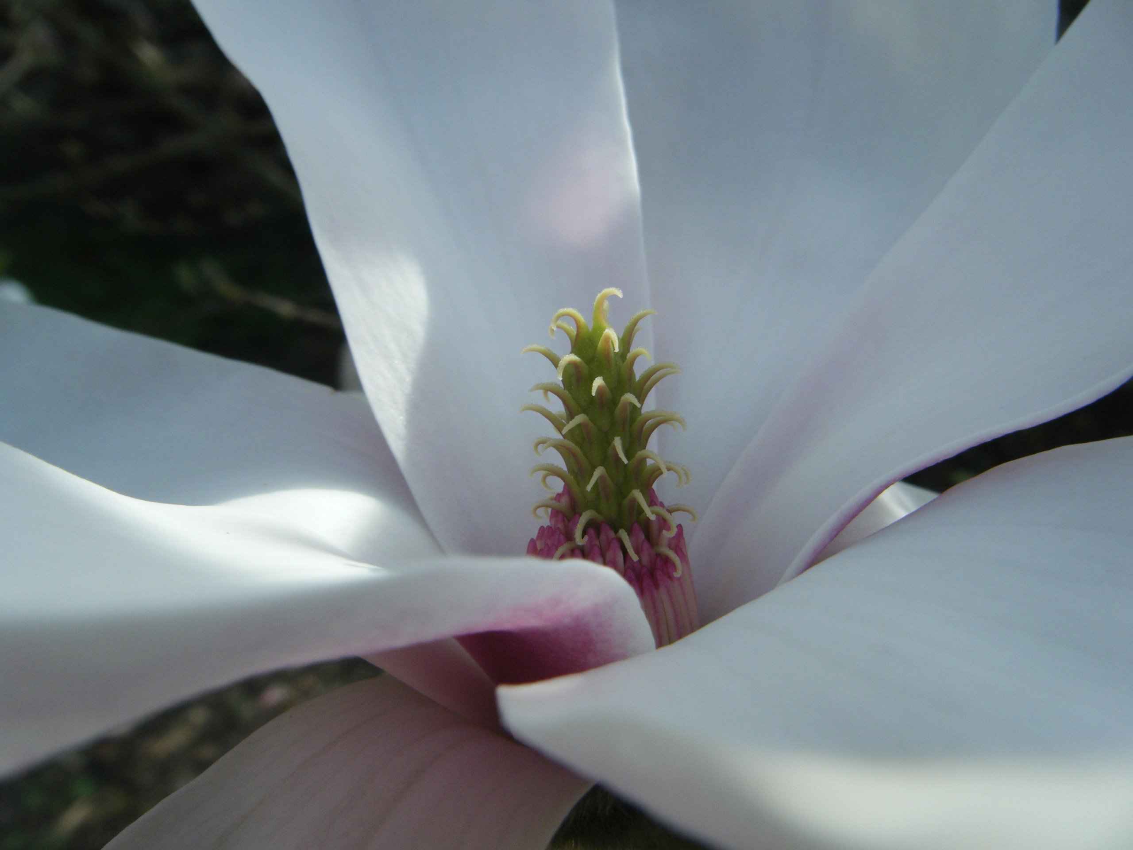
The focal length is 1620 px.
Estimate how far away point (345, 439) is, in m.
0.128
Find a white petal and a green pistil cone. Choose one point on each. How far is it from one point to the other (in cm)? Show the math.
White petal: at (878, 516), depth ≈ 12.6 cm
Green pistil cone: at (605, 418), depth ≈ 12.0 cm
Offset in the image plane ≈ 2.3 cm
Depth offset = 12.6 - 12.0 = 0.6 cm
Total distance = √(offset in the image plane² + depth offset²) = √(2.3² + 0.6²) = 2.4 cm
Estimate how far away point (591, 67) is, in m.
0.134
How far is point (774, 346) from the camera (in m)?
0.130
